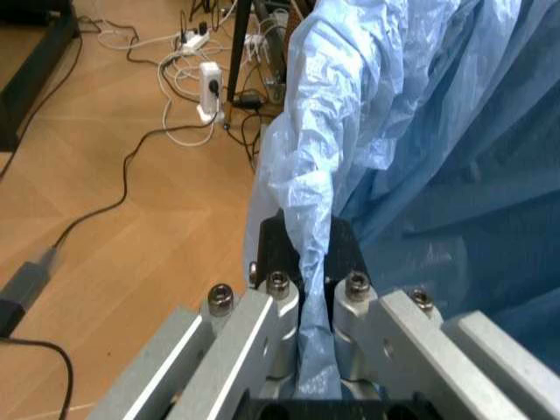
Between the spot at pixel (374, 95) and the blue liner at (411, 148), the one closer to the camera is the spot at pixel (374, 95).
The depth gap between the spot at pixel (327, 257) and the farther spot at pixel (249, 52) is 146.5 cm.
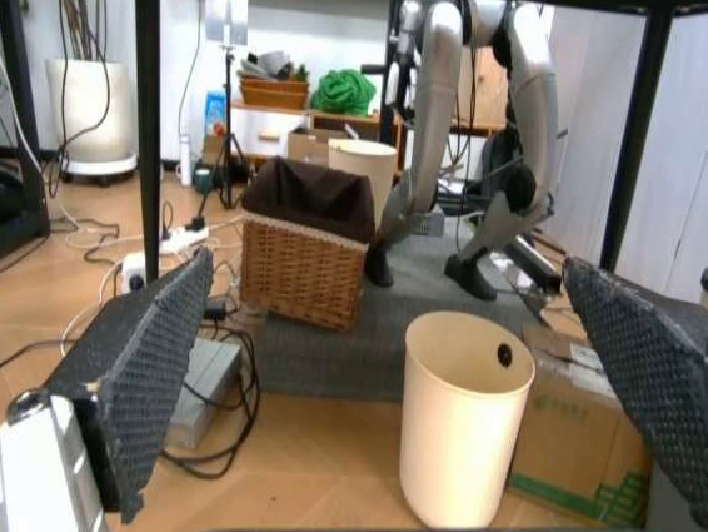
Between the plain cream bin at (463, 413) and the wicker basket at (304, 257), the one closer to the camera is the plain cream bin.
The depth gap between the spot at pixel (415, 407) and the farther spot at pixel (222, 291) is 69.4 cm.
